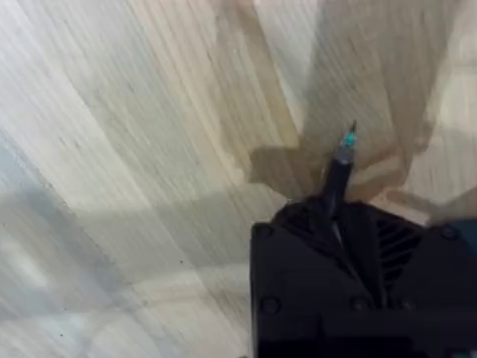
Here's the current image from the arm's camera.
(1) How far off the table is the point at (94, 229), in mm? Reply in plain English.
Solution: Its height is 0mm.
